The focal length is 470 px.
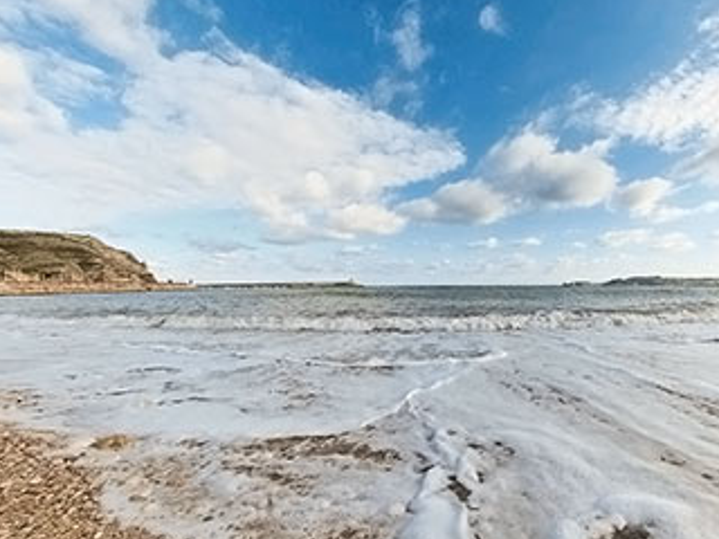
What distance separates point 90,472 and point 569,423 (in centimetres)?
465

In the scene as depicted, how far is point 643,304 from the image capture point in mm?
25889

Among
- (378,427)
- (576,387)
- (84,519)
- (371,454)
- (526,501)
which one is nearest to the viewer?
(526,501)

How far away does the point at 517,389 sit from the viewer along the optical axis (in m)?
6.84

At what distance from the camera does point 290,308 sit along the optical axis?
30.9m

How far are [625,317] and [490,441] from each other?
16835mm

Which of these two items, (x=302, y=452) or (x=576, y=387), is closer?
(x=302, y=452)

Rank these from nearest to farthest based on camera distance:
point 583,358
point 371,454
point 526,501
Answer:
point 526,501, point 371,454, point 583,358

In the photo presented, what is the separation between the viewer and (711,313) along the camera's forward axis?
58.7 feet

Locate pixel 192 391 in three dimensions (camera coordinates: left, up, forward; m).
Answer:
(2.31, -1.93, 8.09)

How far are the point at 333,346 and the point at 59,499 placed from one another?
9.27 m

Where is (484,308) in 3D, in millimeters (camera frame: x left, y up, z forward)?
(-8166, -2535, 27897)

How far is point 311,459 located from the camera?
4605mm

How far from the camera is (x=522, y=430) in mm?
4883

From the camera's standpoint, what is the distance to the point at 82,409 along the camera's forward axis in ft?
23.9

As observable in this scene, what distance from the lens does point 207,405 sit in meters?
7.15

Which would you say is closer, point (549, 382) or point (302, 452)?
point (302, 452)

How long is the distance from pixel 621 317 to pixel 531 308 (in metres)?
7.96

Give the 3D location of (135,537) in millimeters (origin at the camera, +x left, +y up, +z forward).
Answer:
(1311, -1737, 3429)

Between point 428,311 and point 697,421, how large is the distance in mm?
22945

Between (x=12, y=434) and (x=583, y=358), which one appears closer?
(x=12, y=434)

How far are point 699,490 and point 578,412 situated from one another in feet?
7.93

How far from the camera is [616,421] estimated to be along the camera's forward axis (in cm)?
481
